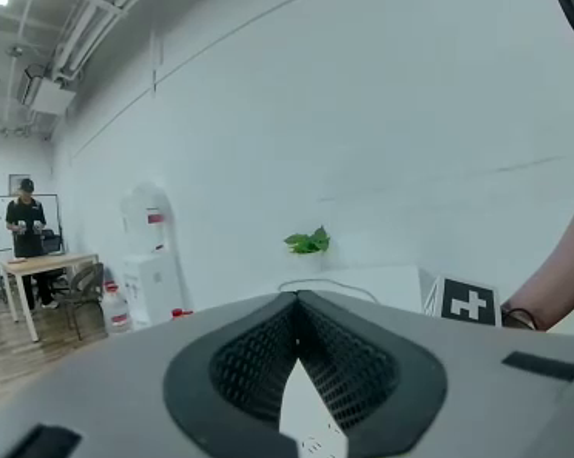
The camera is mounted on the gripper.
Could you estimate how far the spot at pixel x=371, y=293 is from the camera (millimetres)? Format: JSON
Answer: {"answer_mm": 731}
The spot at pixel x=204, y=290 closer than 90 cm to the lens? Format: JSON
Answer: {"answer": false}
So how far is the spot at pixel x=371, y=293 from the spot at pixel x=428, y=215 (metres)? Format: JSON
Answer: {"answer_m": 0.41}
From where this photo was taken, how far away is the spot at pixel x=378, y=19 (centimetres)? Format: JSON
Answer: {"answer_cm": 77}
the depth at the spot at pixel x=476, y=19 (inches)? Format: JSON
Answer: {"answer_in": 23}
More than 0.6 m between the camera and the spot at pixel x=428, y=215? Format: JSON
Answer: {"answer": true}
